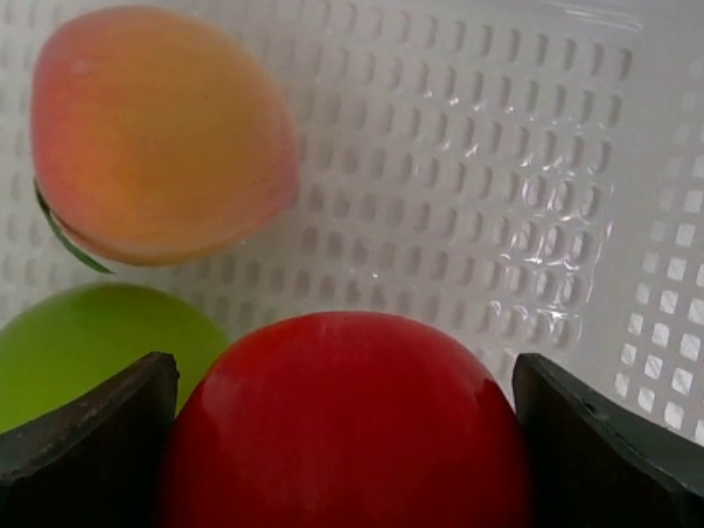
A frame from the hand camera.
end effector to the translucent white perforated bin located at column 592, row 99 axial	107 millimetres
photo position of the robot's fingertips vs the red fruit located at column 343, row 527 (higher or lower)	higher
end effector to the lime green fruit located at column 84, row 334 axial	21 millimetres
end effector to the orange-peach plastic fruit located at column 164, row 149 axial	48 millimetres
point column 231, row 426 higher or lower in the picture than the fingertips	lower
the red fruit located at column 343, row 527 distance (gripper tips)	62 millimetres
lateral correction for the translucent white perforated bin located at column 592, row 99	82 millimetres to the right
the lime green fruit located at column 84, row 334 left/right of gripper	left
